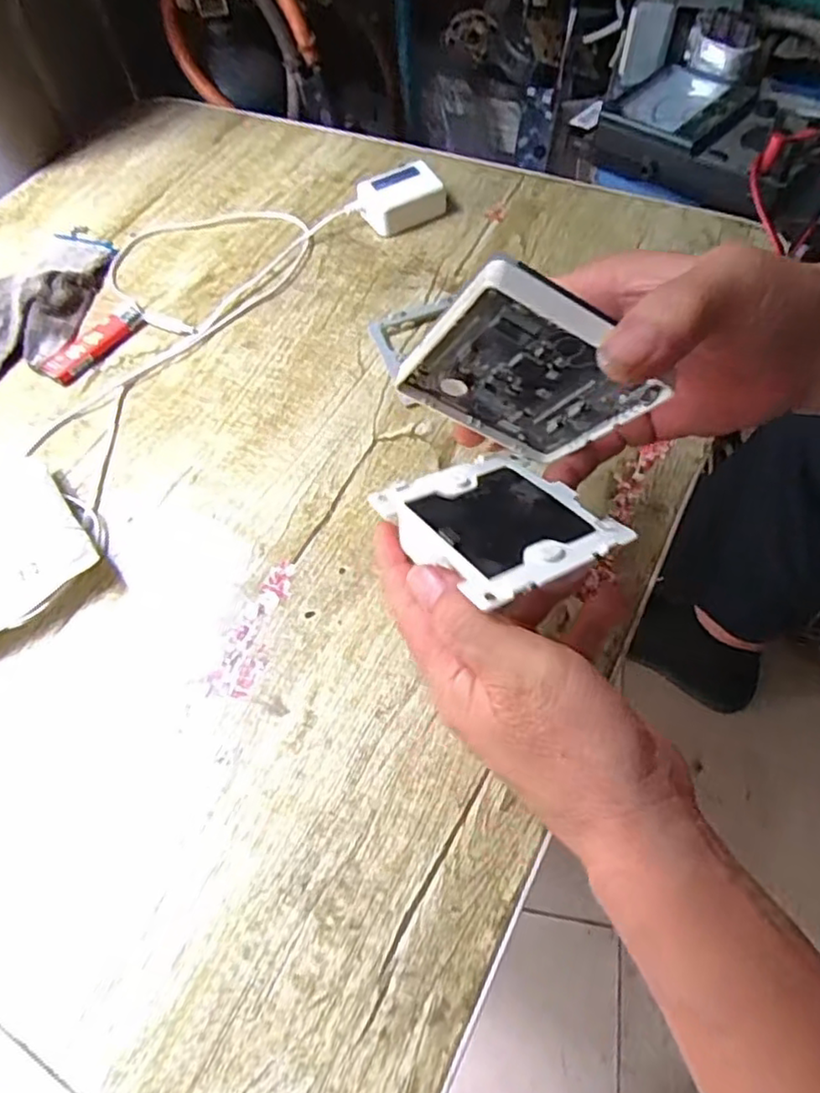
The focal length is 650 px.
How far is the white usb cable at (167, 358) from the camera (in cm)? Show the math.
Opposite edges: (358, 204), (97, 556)
True size ≈ 32.9 cm
Size in the image = √((358 - 97)² + (556 - 204)²) = 438 px
Depth = focal length · true size / size in the image = 650 · 32.9 / 438 = 48.8 cm
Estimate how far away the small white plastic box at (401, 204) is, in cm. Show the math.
Opposite edges: (360, 216), (443, 183)
True size ≈ 7.3 cm
Size in the image = √((443 - 360)² + (216 - 183)²) = 89 px
Depth = focal length · true size / size in the image = 650 · 7.3 / 89 = 53.3 cm
